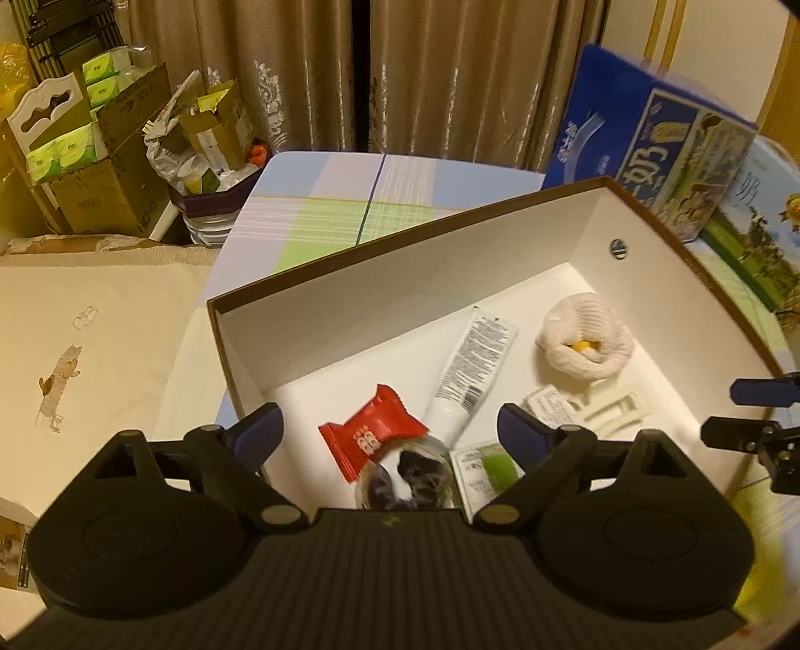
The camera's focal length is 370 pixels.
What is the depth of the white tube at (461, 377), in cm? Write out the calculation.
Physical span ≈ 3.8 cm
Endpoints: (444, 369), (488, 391)
Span in pixels = √((488 − 444)² + (391 − 369)²) = 49 px
Distance = focal length × physical span / span in pixels = 370 × 3.8 / 49 = 28.7 cm
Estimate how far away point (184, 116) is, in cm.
70.2
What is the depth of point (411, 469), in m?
0.217
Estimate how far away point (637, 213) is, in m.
0.269
